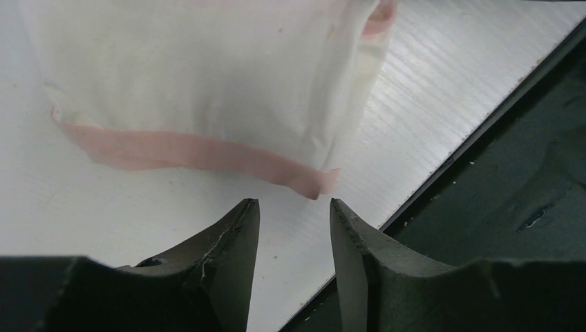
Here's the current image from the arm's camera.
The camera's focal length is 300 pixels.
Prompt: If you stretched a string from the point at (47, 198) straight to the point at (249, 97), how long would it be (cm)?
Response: 13.9

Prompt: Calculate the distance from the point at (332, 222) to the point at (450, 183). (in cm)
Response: 8.5

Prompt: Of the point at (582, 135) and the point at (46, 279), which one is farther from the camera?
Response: point at (582, 135)

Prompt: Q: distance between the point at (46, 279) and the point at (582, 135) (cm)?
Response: 22.7

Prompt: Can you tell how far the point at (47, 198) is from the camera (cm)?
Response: 17.7

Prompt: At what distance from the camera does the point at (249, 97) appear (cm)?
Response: 14.8

